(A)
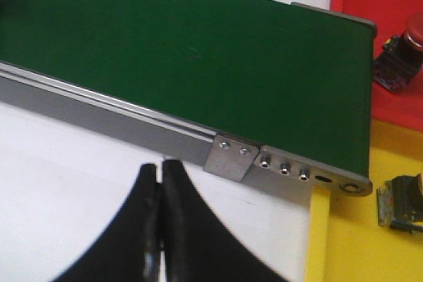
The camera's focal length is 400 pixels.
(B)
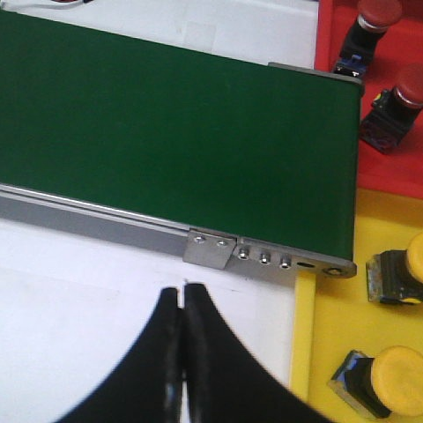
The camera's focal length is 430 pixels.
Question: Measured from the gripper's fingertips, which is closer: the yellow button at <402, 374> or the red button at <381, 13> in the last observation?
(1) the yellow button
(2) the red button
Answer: 1

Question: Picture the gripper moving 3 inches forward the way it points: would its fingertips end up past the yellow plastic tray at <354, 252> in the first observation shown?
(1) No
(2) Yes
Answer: 1

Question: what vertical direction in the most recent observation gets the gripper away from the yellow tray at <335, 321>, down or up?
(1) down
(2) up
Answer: 2

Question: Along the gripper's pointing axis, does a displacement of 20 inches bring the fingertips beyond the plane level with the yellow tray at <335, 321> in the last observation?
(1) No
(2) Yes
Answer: 2

